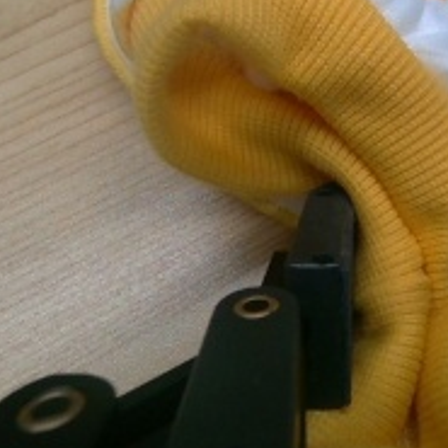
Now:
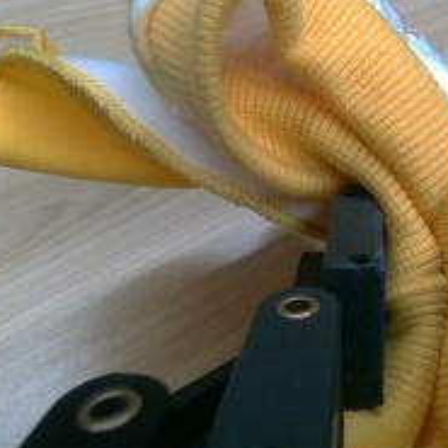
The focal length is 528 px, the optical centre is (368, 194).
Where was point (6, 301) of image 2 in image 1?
out of view
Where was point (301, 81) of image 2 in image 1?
moved
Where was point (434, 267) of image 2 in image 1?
moved
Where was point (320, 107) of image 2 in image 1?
moved
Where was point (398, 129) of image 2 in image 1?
moved
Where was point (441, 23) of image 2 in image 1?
out of view
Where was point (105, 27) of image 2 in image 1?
out of view
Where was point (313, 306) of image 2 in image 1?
on the gripper
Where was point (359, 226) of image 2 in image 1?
on the gripper
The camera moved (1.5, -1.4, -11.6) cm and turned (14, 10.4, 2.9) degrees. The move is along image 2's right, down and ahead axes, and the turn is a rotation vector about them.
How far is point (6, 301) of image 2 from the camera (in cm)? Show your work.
Match in image 1: out of view, so can't triangulate
Estimated depth ~ 20.1 cm
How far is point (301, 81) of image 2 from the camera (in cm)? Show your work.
Match in image 1: it moved, so can't triangulate
Estimated depth ~ 9.6 cm
